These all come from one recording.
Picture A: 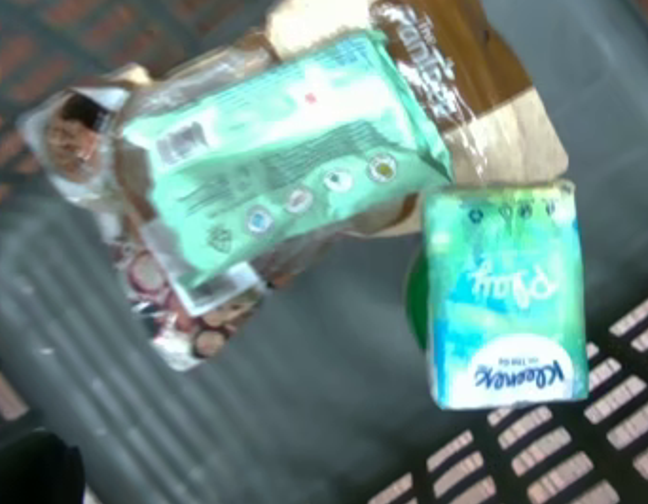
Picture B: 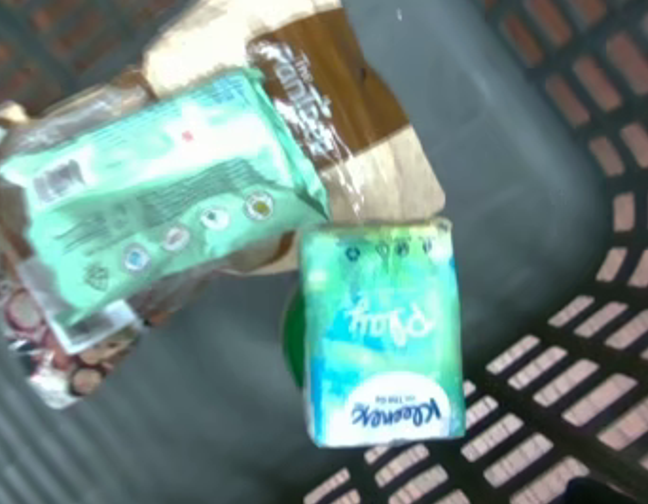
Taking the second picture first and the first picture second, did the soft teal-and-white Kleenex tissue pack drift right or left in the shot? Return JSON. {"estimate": "right"}
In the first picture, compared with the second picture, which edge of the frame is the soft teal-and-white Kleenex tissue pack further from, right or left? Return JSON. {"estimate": "left"}
